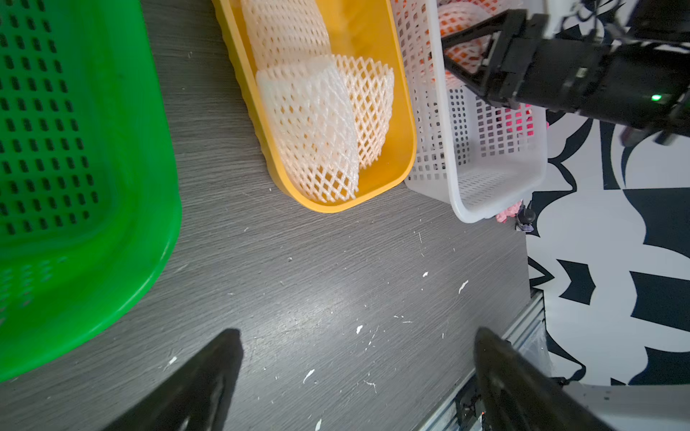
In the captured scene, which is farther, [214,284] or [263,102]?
[214,284]

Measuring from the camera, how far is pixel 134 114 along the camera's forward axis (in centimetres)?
11.2

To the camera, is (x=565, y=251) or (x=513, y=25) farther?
(x=565, y=251)

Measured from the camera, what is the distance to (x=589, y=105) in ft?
0.703

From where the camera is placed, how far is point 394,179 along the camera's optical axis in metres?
0.249

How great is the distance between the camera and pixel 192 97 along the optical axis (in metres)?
0.203

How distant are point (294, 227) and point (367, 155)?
0.340ft

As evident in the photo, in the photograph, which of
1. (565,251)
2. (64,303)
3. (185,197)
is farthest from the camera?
(565,251)

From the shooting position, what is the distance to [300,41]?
21.1cm

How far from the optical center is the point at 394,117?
0.268m

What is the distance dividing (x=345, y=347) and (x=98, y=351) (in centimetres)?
22.2

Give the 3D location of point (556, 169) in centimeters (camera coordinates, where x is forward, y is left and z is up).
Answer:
(57.4, -48.9, 8.4)

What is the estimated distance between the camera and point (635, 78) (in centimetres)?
19.3

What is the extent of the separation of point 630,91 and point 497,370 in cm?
25.6

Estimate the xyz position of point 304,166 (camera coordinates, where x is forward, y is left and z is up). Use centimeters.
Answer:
(19.2, 3.7, 3.1)

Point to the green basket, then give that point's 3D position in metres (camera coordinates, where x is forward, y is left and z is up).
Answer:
[74,148], at (0.164, 0.188, 0.037)

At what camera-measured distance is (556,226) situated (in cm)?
59.5

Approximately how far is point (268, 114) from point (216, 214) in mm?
99
